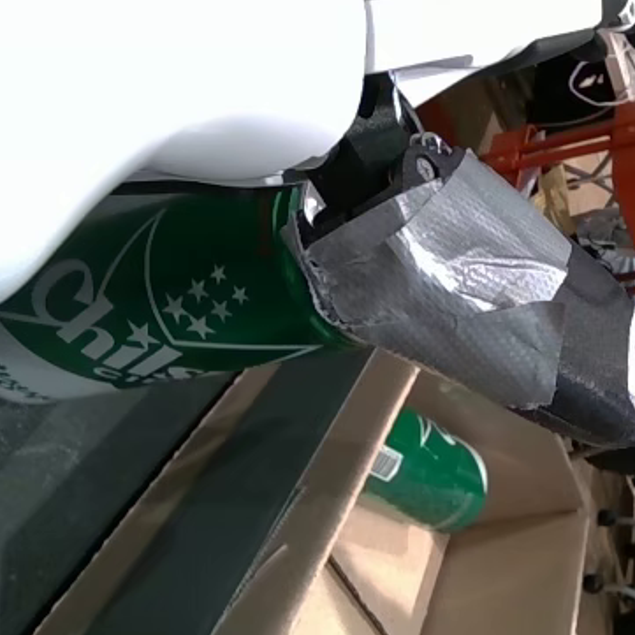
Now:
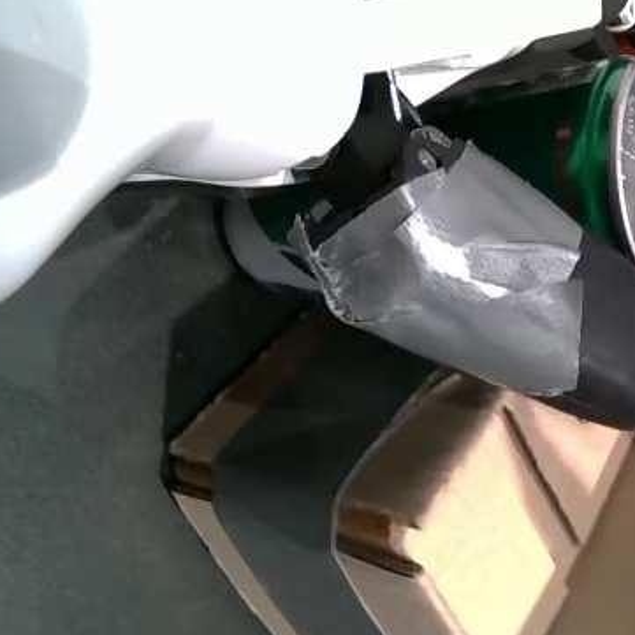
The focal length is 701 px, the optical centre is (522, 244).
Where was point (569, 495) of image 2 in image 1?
[391, 619]
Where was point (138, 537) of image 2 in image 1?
out of view
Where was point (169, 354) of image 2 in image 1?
[1, 578]
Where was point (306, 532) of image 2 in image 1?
out of view
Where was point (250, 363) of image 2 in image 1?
[81, 566]
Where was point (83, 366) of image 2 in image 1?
out of view
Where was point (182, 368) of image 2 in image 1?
[13, 589]
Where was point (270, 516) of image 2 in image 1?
out of view
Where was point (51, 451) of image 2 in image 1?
out of view
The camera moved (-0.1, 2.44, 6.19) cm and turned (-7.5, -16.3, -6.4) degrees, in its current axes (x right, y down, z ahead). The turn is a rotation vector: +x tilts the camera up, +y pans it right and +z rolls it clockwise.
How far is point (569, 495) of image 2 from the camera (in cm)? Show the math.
Match in image 1: (391, 619)
Lens distortion: small
Corrected for the turn = (391, 619) rotated by (7.5, 16.3, 6.4) degrees = (561, 498)
Disparity in x = 561 - 569 = -8 px, too small to triangulate
Depth by eye ≈ 32.9 cm
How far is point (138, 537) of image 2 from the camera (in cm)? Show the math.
Match in image 1: out of view, so can't triangulate
Depth by eye ≈ 18.1 cm
